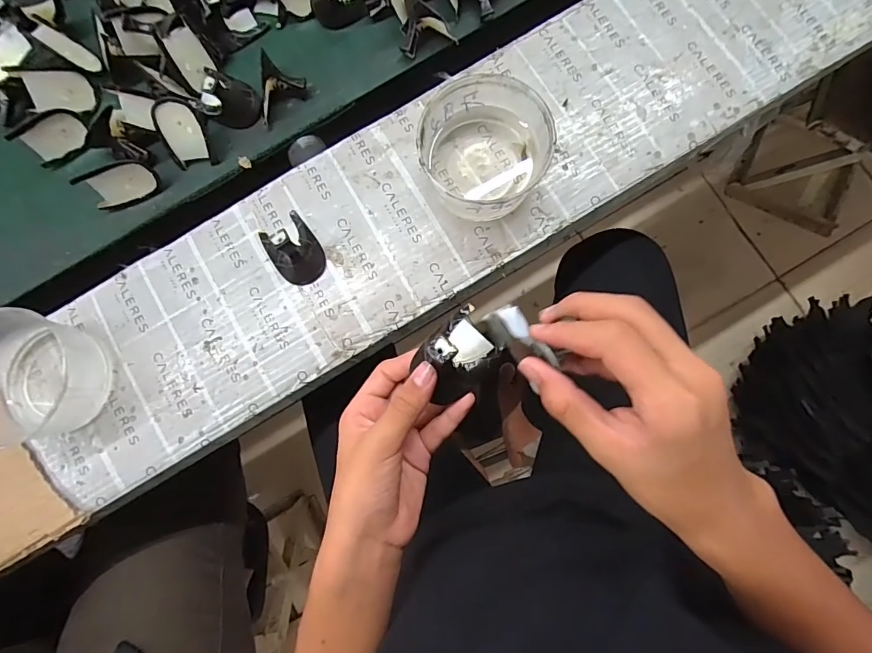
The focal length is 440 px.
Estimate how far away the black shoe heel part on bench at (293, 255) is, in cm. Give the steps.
Edges: (279, 229), (315, 281)
Actual size: about 5.9 cm
Apparent size = sqrt((315 - 279)^2 + (281 - 229)^2) = 63 px
Distance from the camera = focal length * actual size / apparent size = 440 * 5.9 / 63 = 41.2 cm
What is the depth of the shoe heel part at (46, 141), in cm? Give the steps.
Edges: (5, 137), (88, 130)
Actual size: about 8.7 cm
Apparent size = sqrt((88 - 5)^2 + (137 - 130)^2) = 83 px
Distance from the camera = focal length * actual size / apparent size = 440 * 8.7 / 83 = 46.1 cm
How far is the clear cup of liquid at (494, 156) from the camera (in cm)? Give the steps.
Edges: (485, 73), (485, 221)
Actual size: about 13.8 cm
Apparent size = 221 - 73 = 148 px
Distance from the camera = focal length * actual size / apparent size = 440 * 13.8 / 148 = 41.0 cm
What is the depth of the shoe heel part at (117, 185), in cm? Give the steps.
Edges: (74, 182), (160, 189)
Actual size: about 8.8 cm
Apparent size = sqrt((160 - 74)^2 + (189 - 182)^2) = 86 px
Distance from the camera = focal length * actual size / apparent size = 440 * 8.8 / 86 = 45.0 cm
